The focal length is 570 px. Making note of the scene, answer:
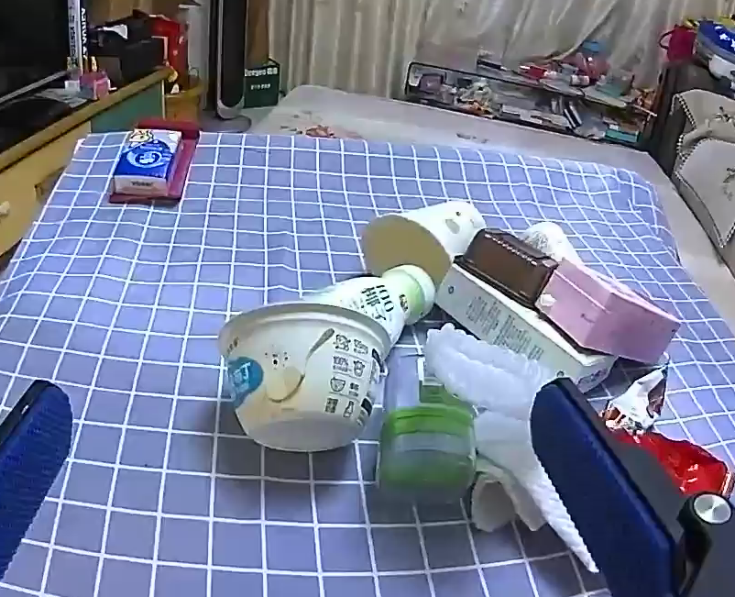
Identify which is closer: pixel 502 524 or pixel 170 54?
pixel 502 524

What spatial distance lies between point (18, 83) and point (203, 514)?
6.157 feet

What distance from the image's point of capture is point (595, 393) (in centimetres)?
36.8

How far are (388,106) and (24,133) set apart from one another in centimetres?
164.9

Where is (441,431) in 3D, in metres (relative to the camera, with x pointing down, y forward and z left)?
(0.065, 0.272, -0.037)

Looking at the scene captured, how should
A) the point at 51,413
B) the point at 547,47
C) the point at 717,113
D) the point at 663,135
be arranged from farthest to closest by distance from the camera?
the point at 547,47
the point at 663,135
the point at 717,113
the point at 51,413

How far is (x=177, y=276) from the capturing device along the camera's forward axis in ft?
1.346

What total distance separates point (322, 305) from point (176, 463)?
0.383 ft

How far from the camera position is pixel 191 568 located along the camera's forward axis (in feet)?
0.778

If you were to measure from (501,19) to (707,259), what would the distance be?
1726mm

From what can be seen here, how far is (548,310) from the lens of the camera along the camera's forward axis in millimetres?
348

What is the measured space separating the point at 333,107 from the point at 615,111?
1.403 meters

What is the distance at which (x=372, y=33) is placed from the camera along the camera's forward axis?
275.5 centimetres

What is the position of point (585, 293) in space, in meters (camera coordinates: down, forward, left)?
(0.000, 0.331, -0.134)

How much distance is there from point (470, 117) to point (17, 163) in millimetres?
1936

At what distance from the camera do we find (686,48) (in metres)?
2.276

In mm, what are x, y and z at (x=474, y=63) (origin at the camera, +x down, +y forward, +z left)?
(-1199, 2729, -583)

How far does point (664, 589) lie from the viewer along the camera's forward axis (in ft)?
0.205

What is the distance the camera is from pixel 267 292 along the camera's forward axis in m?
0.413

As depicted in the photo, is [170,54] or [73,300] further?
[170,54]

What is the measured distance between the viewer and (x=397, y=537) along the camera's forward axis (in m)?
0.270

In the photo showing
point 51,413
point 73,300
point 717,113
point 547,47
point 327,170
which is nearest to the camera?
point 51,413

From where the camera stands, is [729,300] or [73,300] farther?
[729,300]
